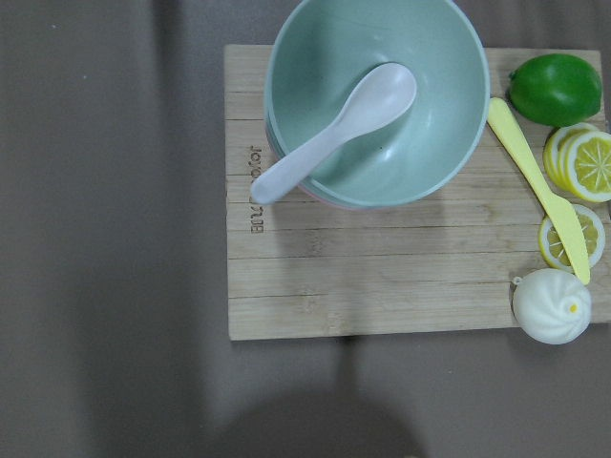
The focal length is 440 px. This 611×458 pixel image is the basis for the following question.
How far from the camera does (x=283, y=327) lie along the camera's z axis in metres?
0.351

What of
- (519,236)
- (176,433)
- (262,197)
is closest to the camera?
(262,197)

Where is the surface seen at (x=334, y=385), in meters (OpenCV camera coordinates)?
(0.023, 0.129, 0.360)

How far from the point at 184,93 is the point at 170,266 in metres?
0.143

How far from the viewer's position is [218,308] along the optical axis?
14.02 inches

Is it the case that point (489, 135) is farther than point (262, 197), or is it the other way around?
point (489, 135)

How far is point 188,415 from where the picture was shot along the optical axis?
0.349 meters

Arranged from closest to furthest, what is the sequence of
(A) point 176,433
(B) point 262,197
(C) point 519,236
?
(B) point 262,197
(A) point 176,433
(C) point 519,236

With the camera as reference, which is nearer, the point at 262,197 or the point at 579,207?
the point at 262,197

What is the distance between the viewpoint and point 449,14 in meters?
0.265

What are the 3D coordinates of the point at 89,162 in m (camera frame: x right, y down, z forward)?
(-0.175, -0.052, 0.356)

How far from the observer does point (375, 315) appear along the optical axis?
0.358m

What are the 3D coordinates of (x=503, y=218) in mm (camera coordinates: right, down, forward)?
(166, -8, 373)

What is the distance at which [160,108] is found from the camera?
36.3 centimetres

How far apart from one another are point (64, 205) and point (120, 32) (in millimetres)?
150

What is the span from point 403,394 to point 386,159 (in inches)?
7.65

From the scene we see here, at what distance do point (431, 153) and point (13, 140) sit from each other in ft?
1.061

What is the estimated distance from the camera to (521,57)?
383 millimetres

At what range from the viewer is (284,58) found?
265 millimetres

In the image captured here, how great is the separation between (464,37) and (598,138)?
7.01 inches

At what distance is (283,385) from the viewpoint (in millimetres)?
357

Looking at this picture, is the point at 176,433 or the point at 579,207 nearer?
the point at 176,433

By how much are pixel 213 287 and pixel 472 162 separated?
0.240m
